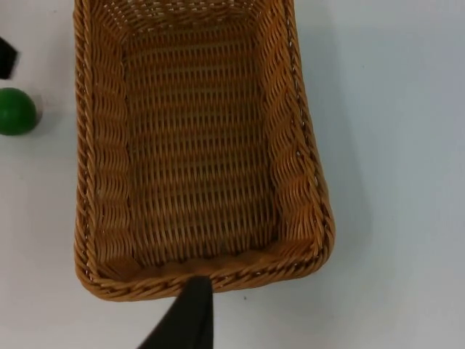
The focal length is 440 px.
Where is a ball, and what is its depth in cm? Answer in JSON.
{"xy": [16, 110], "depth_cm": 40.2}
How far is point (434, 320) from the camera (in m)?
0.372
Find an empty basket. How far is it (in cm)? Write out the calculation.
Pixel: (90, 182)
Edge pixels: (78, 150), (316, 149)
Size in pixels = sqrt((316 - 78)**2 + (150 - 149)**2) = 238 px
Physical size ~ 18.7 cm
Distance = focal length * physical size / size in pixels = 440 * 18.7 / 238 = 34.6 cm
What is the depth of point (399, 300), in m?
0.377
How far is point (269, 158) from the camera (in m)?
0.409
